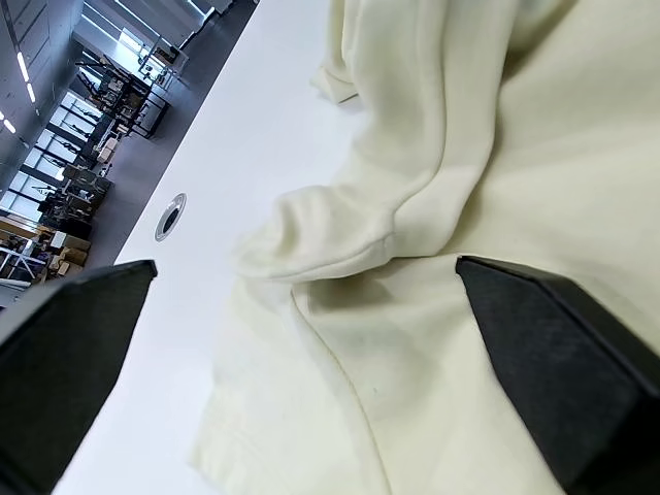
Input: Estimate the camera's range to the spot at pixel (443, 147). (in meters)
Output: 0.124 m
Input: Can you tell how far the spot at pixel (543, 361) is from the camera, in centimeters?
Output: 6.3 cm
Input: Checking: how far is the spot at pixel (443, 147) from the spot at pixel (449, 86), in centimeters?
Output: 2.3 cm
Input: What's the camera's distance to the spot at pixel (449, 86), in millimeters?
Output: 121 mm
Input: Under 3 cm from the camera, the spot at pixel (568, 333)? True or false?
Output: false
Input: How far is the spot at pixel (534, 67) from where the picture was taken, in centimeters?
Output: 11.0 cm
